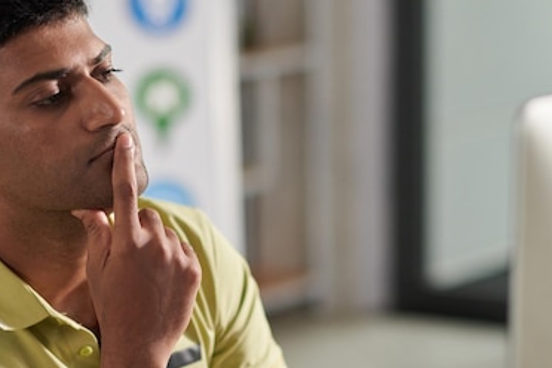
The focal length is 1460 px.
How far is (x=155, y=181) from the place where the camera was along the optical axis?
3.77 metres

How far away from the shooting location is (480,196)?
179 inches

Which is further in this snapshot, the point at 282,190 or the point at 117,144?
the point at 282,190

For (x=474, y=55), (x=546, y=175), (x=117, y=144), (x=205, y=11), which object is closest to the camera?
(x=546, y=175)

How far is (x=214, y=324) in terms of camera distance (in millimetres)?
1590

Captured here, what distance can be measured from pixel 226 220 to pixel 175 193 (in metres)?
0.18

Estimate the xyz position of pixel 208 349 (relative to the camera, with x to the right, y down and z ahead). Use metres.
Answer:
(-0.07, 0.18, 1.58)

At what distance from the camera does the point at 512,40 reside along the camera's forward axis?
4.35 metres

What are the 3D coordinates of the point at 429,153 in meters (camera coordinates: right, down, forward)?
(0.48, -0.10, 4.62)

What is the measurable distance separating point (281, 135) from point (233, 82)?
1.92 feet

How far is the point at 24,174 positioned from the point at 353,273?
10.7 ft

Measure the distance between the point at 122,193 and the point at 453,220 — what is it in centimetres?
332

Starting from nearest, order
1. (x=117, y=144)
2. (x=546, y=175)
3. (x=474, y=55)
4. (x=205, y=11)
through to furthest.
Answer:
(x=546, y=175)
(x=117, y=144)
(x=205, y=11)
(x=474, y=55)

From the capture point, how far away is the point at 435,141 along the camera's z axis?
182 inches

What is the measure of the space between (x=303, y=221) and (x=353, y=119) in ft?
1.23

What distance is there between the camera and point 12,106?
1.44 m

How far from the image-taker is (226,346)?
160 cm

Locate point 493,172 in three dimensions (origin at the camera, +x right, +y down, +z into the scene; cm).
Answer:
(67, -3, 452)

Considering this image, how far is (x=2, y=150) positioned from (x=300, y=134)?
10.5ft

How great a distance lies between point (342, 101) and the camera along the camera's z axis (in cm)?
459

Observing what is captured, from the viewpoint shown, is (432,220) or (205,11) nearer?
(205,11)

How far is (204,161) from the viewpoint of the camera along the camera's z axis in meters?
3.83

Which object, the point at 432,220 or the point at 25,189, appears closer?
the point at 25,189
